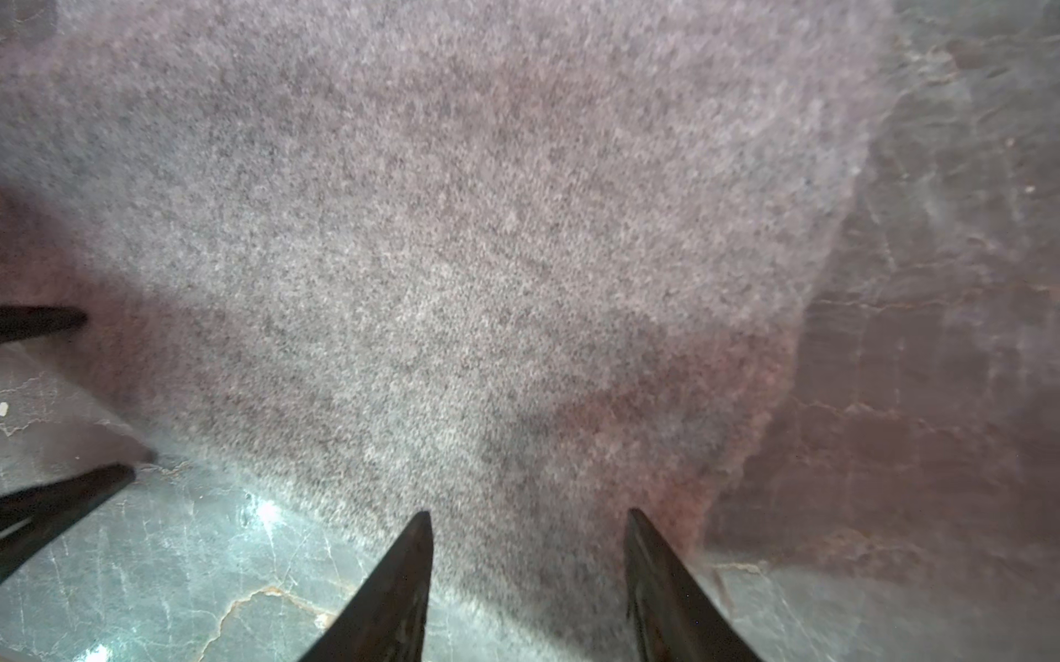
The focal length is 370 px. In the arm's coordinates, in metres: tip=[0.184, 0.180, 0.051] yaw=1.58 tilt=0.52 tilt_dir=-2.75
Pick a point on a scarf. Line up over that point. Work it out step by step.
Scarf: at (487, 257)
Going straight down, the gripper lands at: (540, 499)
Gap right in the image ≈ -0.017 m
Gap up in the image ≈ 0.070 m
Image right, in the arm's axes = (cos(yaw), sin(yaw)) = (cos(1.58), sin(1.58)) = (-0.009, 1.000)
Image up, in the arm's axes = (-sin(yaw), cos(yaw)) = (-1.000, -0.009)
Move = gap right × image right + gap up × image up = -0.017 × (-0.009, 1.000) + 0.070 × (-1.000, -0.009) = (-0.070, -0.018) m
Target = tip + move = (0.184, 0.180) + (-0.070, -0.018) = (0.114, 0.162) m
Length of the move = √((-0.070)² + (-0.018)²) = 0.072 m
Lined up already (within 0.02 m)? 0.072 ≥ 0.02, so no
